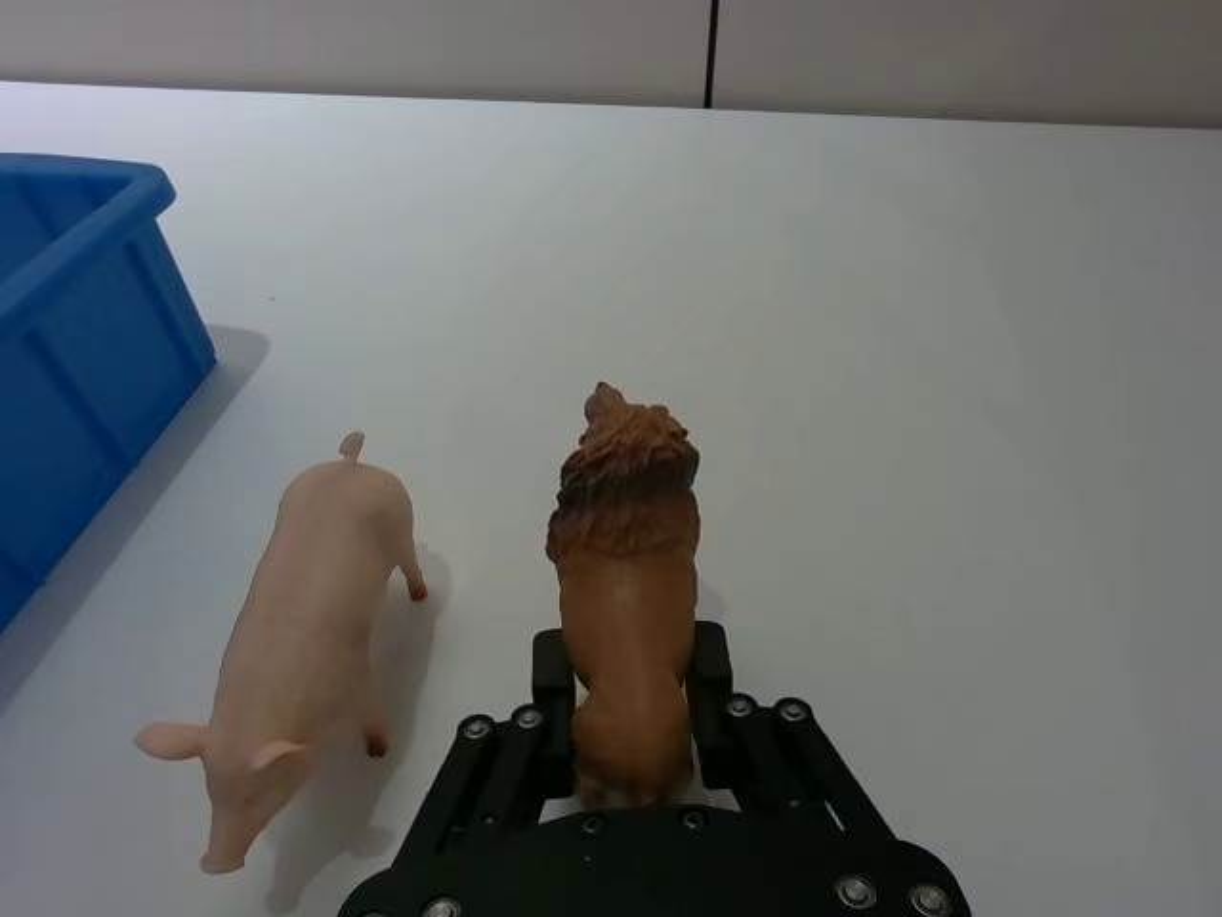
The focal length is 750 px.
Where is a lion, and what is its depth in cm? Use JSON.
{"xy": [625, 554], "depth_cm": 15.5}
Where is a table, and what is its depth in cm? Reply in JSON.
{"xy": [955, 384], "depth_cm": 27.0}
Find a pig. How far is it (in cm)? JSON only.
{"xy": [317, 623], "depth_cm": 15.4}
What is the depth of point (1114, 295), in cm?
30.6
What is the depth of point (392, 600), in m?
0.211
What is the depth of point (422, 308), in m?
0.310
